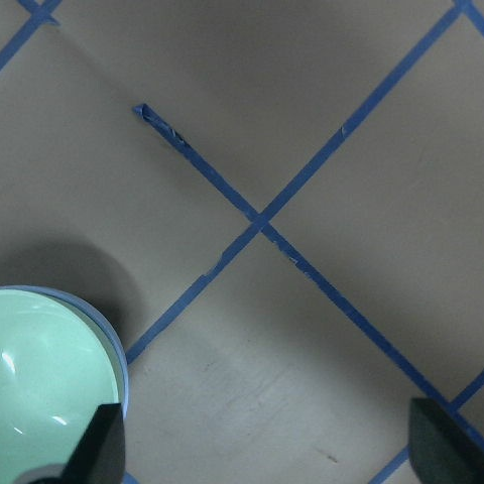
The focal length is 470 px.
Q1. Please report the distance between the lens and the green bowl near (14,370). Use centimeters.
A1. approx. 38.4 cm

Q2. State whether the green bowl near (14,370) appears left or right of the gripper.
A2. left

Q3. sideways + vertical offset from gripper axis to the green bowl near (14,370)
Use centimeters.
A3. left 18.8 cm, down 7.2 cm

